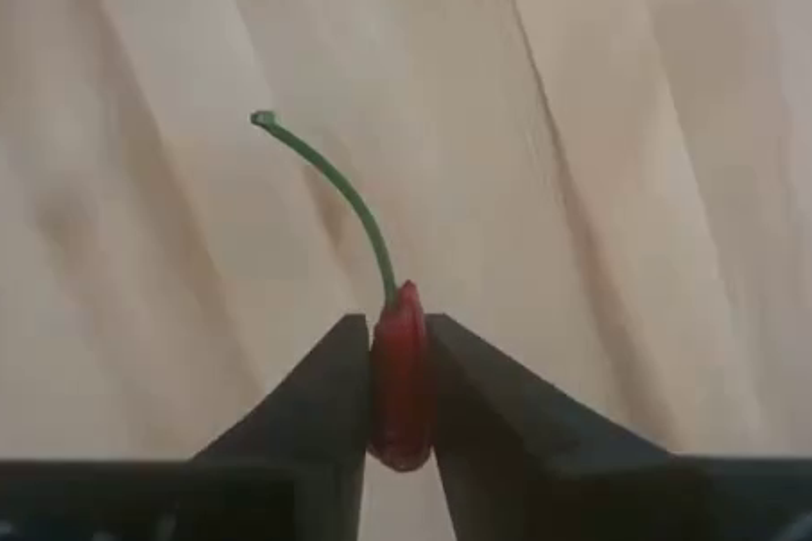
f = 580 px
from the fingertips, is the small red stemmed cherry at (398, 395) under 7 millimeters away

no

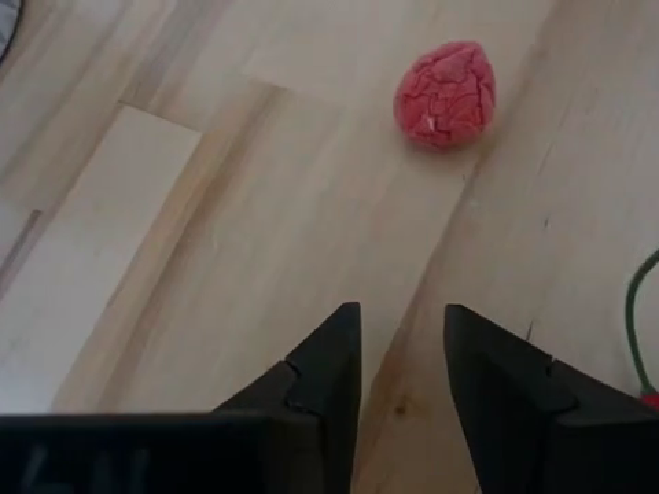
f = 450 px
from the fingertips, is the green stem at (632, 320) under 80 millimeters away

yes

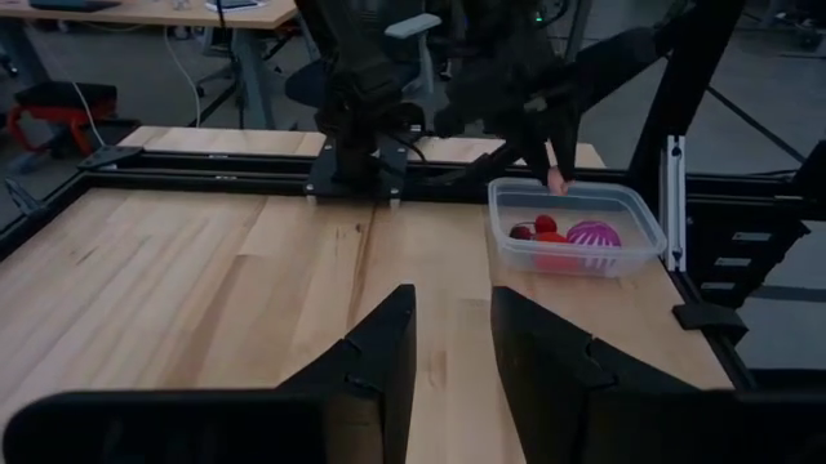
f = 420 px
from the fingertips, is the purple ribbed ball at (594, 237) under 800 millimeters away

yes

